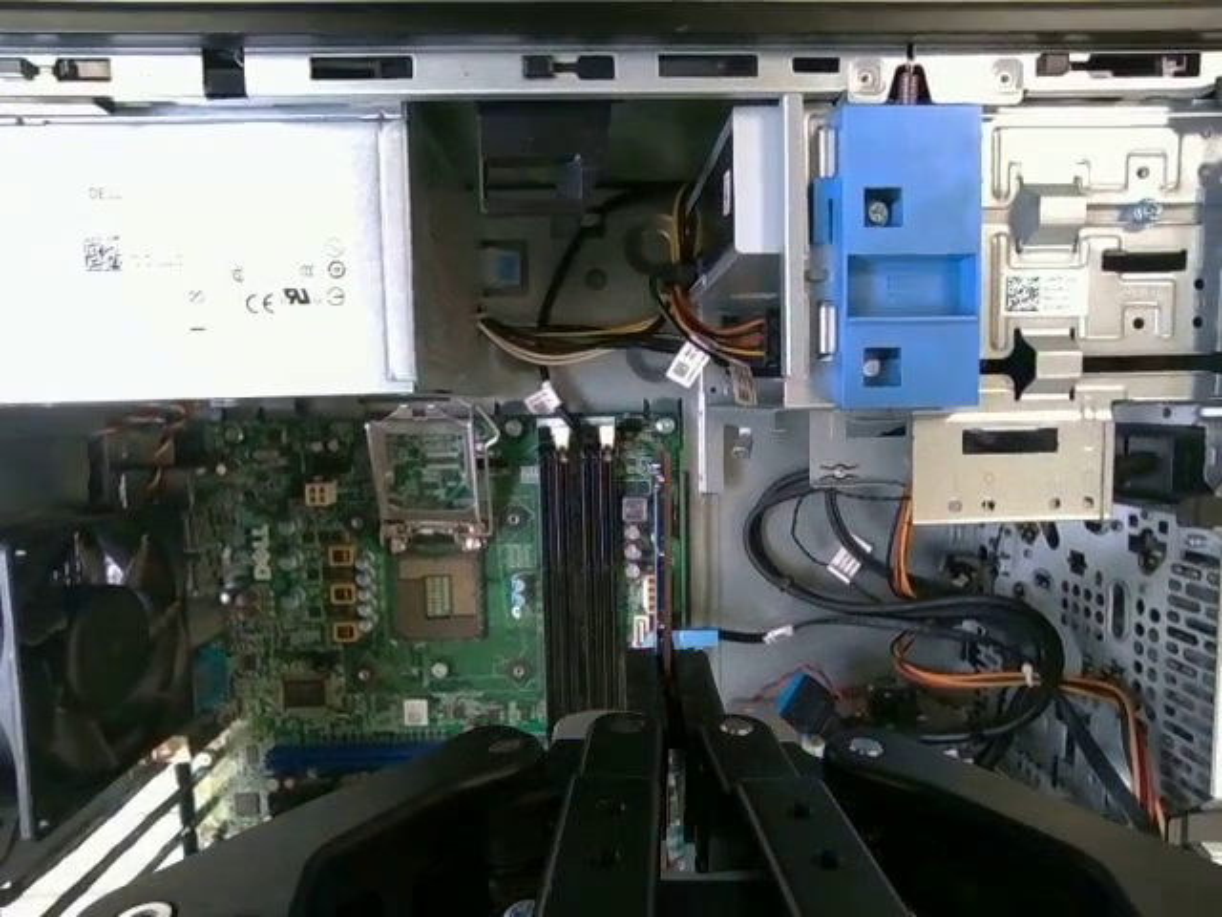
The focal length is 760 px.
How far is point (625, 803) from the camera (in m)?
0.09
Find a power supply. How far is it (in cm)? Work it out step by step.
Position in the image: (193, 251)
Edges: (204, 125), (207, 396)
Size in the image = √((207 - 204)² + (396 - 125)²) = 271 px
Real size ≈ 7.5 cm
Depth = focal length · real size / size in the image = 760 · 7.5 / 271 = 21.0 cm
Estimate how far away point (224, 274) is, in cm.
21.1
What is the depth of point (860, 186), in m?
0.20
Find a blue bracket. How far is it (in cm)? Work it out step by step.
Position in the image: (896, 251)
Edges: (896, 106), (896, 407)
Size in the image = 407 - 106 = 301 px
Real size ≈ 8.1 cm
Depth = focal length · real size / size in the image = 760 · 8.1 / 301 = 20.5 cm
